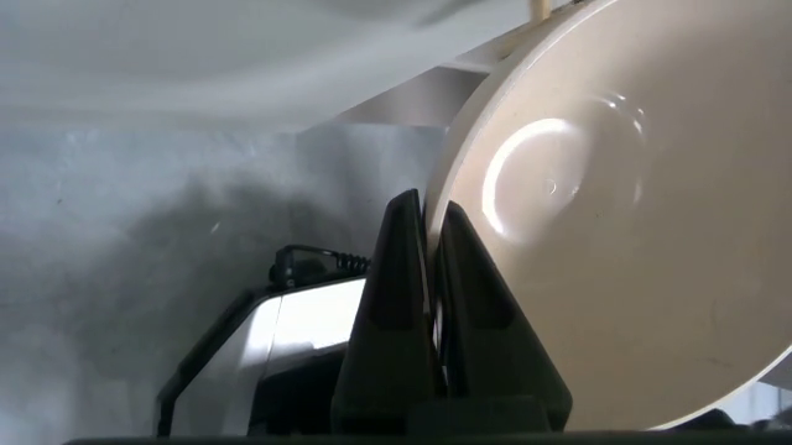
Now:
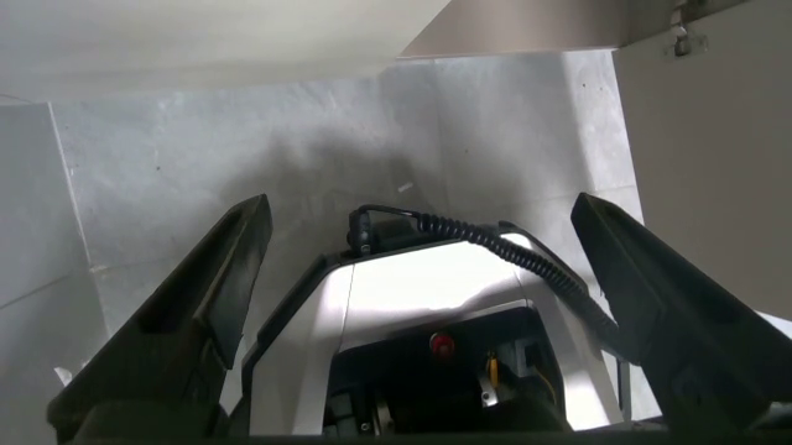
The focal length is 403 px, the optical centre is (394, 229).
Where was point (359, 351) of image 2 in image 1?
[281, 377]
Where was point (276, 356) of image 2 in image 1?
[200, 387]
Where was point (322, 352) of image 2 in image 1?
[247, 379]
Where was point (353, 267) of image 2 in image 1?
[281, 299]
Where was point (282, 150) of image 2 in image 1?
[200, 189]
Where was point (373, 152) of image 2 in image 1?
[286, 197]
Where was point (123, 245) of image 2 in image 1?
[3, 282]
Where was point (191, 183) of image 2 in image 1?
[97, 218]
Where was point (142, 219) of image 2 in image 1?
[33, 253]
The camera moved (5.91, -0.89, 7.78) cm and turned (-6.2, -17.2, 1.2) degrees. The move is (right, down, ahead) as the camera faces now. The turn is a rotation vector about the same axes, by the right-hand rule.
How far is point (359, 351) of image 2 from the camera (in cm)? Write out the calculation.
Same point in image 1: (281, 377)
Lens distortion: small
Without the rotation = (281, 377) rotated by (6.2, 17.2, -1.2) degrees = (409, 326)
Parallax in x = 409 - 359 = 50 px
Pixels from centre = 409 - 394 = 15 px
Depth = (focal length * move right - pixels from centre * move ahead) / parallax = (403 * 5.91 - 15 * 7.78) / 50 = (2381.73 - 116.7) / 50 = 2265.03 / 50 = 45.3 cm
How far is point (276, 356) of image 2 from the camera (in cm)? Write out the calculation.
Same point in image 1: (200, 387)
Lens distortion: small
Without the rotation = (200, 387) rotated by (6.2, 17.2, -1.2) degrees = (340, 329)
Parallax in x = 340 - 276 = 64 px
Pixels from centre = 340 - 394 = -54 px
Depth = (focal length * move right - pixels from centre * move ahead) / parallax = (403 * 5.91 - (-54) * 7.78) / 64 = (2381.73 - (-420.12)) / 64 = 2801.85 / 64 = 43.8 cm
